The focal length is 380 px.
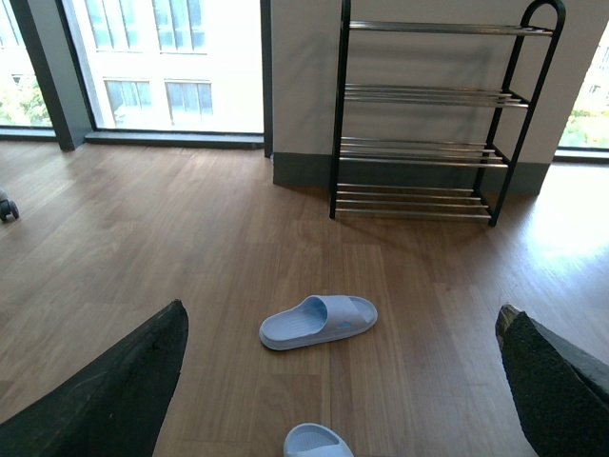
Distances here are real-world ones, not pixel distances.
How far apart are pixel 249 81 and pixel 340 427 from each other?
60.44 inches

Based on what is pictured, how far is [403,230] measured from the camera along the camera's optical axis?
3.524ft

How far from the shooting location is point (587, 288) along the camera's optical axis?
871mm

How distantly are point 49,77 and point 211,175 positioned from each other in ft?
2.717

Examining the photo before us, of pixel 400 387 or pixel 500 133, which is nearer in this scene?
pixel 400 387

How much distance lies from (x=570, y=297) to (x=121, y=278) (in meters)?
1.029

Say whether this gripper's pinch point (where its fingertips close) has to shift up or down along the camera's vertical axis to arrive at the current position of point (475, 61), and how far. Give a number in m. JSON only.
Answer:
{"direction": "up", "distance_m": 0.506}

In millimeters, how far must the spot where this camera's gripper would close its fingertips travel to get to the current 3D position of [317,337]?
644

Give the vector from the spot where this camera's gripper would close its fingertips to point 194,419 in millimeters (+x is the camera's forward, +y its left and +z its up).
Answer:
(504, 185, -276)

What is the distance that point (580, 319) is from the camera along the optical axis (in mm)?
788

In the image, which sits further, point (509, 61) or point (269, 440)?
point (509, 61)

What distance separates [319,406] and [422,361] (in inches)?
8.38

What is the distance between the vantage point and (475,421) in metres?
0.606

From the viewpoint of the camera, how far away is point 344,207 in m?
1.203

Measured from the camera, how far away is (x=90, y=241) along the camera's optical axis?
103.0cm

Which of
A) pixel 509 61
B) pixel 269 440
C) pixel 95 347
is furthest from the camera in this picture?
pixel 509 61

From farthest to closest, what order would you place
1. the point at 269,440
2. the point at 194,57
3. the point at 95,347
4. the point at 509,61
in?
the point at 194,57 > the point at 509,61 > the point at 95,347 > the point at 269,440

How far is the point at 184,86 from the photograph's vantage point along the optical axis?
1.766 metres

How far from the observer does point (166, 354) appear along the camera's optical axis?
0.087 m

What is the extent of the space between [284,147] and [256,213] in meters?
0.264

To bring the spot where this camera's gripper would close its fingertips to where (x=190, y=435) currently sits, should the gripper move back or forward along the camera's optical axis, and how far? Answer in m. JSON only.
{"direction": "forward", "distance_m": 0.480}

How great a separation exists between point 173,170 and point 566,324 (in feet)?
4.290

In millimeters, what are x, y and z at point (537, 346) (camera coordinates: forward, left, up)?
(82, -51, -24)

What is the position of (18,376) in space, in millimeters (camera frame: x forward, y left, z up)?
(658, 499, -249)

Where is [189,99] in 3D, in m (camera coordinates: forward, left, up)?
(1.798, 0.544, 0.639)

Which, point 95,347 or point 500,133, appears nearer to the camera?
point 95,347

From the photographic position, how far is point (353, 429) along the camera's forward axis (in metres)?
0.599
